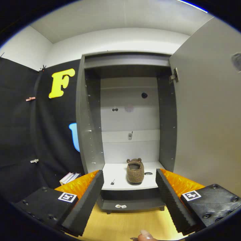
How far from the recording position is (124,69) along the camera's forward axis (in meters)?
0.45

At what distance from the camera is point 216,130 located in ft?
0.60

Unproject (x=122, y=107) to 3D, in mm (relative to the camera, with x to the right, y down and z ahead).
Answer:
(14, -88, 632)

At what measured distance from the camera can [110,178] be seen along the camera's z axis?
0.45 m

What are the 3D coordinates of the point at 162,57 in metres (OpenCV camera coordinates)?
(0.169, -0.314, 0.368)

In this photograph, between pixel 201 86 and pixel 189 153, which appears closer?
pixel 201 86

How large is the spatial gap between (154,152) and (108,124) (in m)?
0.34

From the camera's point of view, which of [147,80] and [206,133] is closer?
[206,133]

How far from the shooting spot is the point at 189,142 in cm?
30.1

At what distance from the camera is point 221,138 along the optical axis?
0.16 m

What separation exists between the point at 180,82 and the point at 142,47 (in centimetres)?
85.0

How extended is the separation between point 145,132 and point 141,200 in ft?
1.54

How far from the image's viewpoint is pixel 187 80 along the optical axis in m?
0.29

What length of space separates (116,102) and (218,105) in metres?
0.53

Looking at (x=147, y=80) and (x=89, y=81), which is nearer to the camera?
(x=89, y=81)

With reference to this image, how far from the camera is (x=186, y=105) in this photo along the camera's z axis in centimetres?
31.5

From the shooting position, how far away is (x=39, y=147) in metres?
0.86
